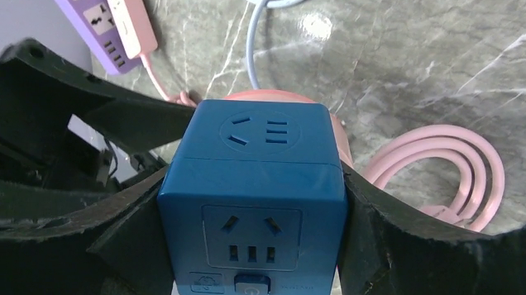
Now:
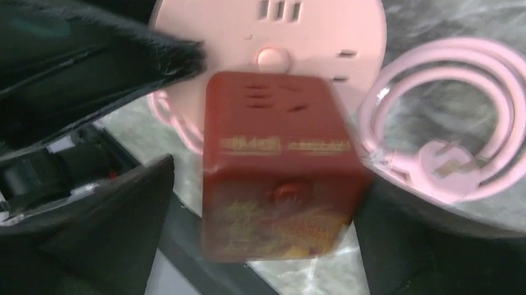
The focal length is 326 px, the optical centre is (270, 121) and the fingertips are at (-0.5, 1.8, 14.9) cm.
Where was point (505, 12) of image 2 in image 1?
[497, 95]
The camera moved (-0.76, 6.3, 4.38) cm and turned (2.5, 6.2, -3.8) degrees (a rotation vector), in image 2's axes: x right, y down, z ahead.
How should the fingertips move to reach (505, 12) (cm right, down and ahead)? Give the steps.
In image 1: (497, 95)
Lens distortion: small
With the camera's turn undone = (497, 95) rotated by (-2.5, -6.2, 3.8) degrees = (449, 123)
Shift in y = 123 - 12 = 111 px
Pixels from centre = 123 - 121 = 2 px
Depth = (focal length * move down - pixels from centre * move ahead) / shift = (326 * 6.3 - 2 * 4.38) / 111 = (2053.8 - 8.76) / 111 = 2045.04 / 111 = 18.4 cm
Right of the camera: about 13.5 cm
Down from the camera: about -6.2 cm
From the fingertips = (right, down, depth) - fingertips = (13.5, -6.2, 18.4) - (-0.5, 1.8, 14.9) = (14.0, -8.0, 3.5) cm
Between the fingers? no
